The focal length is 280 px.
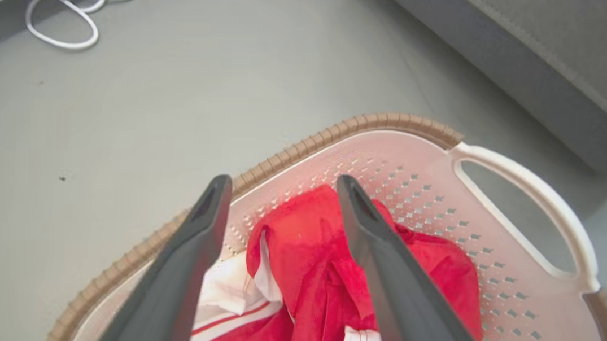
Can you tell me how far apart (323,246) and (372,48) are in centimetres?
33.9

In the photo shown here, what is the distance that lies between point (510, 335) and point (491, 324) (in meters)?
0.018

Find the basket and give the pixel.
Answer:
(525, 195)

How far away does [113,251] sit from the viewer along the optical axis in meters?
0.292

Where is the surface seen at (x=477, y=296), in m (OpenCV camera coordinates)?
(0.141, 0.102, 0.226)

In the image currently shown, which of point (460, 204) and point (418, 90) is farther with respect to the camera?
point (418, 90)

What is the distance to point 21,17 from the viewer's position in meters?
0.398

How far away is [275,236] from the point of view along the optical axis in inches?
7.82

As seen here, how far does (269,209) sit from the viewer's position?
0.715ft

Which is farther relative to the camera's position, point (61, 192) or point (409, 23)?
point (409, 23)

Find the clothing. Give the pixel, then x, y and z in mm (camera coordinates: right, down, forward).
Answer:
(304,252), at (1, 60, 203)

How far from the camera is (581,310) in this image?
0.536 feet

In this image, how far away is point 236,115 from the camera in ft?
1.192

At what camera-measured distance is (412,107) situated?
1.273 ft

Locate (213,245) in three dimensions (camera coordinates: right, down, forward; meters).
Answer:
(-0.028, 0.023, 0.085)

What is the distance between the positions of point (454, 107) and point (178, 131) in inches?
14.93

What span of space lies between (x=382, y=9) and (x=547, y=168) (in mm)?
340

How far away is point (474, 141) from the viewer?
1.227 feet

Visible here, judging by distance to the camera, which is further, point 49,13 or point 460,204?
point 49,13
